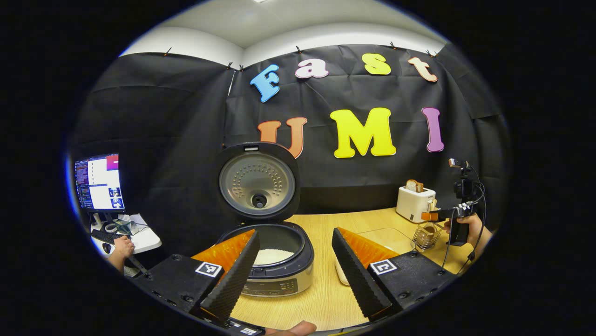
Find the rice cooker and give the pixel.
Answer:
(274, 276)

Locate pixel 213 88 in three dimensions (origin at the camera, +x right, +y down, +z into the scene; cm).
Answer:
(-59.8, -65.6, 79.3)

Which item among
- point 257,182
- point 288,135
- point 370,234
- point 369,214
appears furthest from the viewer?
point 288,135

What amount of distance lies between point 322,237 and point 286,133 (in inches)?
25.06

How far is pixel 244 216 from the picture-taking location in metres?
0.339

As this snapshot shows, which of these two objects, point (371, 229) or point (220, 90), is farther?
point (220, 90)

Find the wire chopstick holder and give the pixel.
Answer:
[424, 236]

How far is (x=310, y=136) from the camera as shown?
78.9 centimetres

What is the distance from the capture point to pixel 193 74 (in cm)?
61.7

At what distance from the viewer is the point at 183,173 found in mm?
673

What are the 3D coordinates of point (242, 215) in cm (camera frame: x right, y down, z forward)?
(-13.7, 13.3, 33.8)

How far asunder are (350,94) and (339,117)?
17.1 cm

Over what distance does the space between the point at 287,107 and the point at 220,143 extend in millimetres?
513

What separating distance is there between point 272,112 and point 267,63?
0.509m

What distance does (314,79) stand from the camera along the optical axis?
74.1 centimetres

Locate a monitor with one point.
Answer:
[97,183]

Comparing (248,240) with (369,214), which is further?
(369,214)

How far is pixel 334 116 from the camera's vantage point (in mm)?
730

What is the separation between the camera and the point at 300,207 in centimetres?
81.8

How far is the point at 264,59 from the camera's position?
2.810 ft
